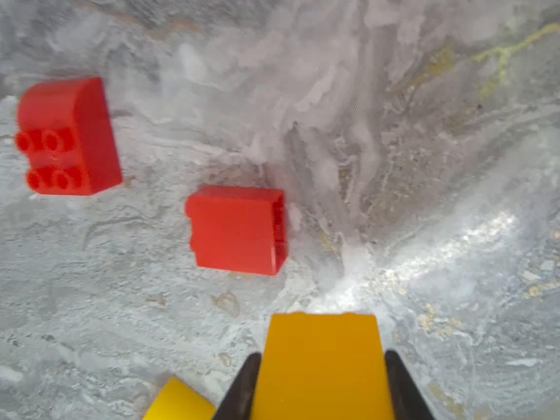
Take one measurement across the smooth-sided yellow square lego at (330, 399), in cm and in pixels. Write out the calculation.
True size ≈ 2.8 cm
Endpoints: (253, 399), (390, 399)
Size in pixels = 390 - 253 = 137 px
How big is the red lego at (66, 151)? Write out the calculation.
True size ≈ 4.9 cm
Endpoints: (52, 82), (75, 195)
Size in pixels = √((75 - 52)² + (195 - 82)²) = 115 px
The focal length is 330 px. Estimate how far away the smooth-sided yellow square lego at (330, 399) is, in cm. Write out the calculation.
Depth = focal length × true size / size in pixels = 330 × 2.8 / 137 = 6.7 cm
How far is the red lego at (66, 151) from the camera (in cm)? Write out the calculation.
Depth = focal length × true size / size in pixels = 330 × 4.9 / 115 = 14.1 cm
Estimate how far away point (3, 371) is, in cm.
23.5
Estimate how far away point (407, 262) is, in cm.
14.2
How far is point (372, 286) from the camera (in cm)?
14.9
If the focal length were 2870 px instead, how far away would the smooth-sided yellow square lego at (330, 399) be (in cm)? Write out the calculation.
Depth = focal length × true size / size in pixels = 2870 × 2.8 / 137 = 58.7 cm
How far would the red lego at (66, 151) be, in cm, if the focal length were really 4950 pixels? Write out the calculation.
Depth = focal length × true size / size in pixels = 4950 × 4.9 / 115 = 210.9 cm
